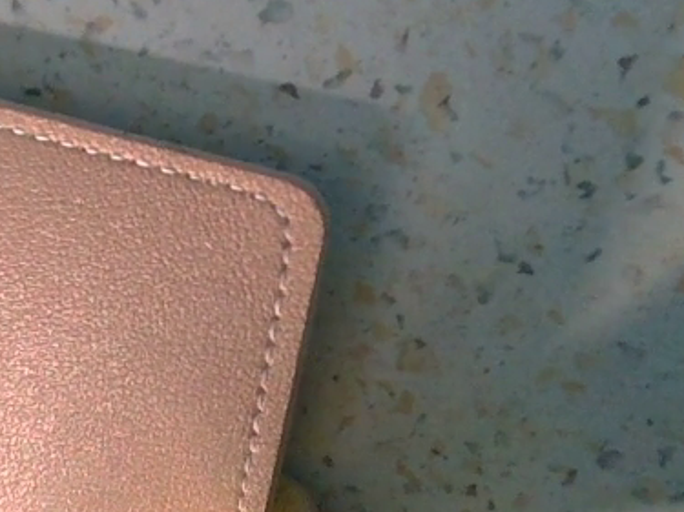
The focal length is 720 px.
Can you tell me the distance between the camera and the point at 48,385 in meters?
0.088

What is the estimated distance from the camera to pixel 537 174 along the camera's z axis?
77mm

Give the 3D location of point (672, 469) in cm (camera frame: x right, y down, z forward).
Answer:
(3.8, 2.5, 8.2)

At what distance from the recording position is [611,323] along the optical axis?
7.9cm

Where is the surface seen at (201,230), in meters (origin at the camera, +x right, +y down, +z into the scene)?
(-0.016, -0.003, 0.079)

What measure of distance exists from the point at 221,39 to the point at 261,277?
2.7cm

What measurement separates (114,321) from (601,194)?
0.185ft

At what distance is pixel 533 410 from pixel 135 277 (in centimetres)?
4.9

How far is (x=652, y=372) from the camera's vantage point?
3.14 inches

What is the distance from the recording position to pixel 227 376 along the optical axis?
83 mm

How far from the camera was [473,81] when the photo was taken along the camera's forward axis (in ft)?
0.250

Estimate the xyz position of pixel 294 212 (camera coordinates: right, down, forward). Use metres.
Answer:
(-0.005, -0.005, 0.078)

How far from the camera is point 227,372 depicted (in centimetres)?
8.3

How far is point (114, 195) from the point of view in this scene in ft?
0.265

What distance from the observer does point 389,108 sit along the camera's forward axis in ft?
0.258

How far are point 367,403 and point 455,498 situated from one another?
0.017 metres

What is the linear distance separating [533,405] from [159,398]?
45 millimetres
